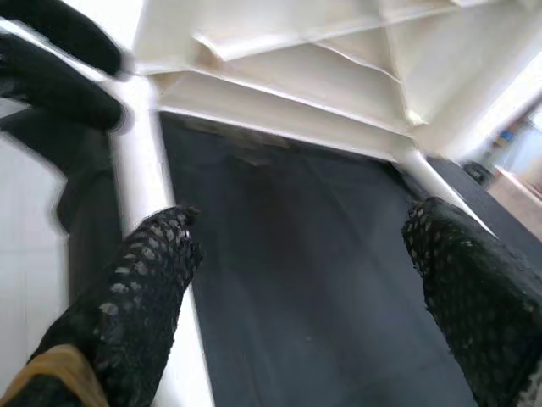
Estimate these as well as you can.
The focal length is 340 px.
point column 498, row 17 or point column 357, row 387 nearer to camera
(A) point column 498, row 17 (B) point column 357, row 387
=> (B) point column 357, row 387
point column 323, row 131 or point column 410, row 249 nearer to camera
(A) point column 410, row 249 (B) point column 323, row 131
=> (A) point column 410, row 249
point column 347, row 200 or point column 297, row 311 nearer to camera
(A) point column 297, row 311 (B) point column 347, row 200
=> (A) point column 297, row 311
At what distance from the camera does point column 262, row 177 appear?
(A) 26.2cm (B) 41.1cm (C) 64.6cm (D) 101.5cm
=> (B) 41.1cm
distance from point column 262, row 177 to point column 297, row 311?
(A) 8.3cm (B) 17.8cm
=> (B) 17.8cm
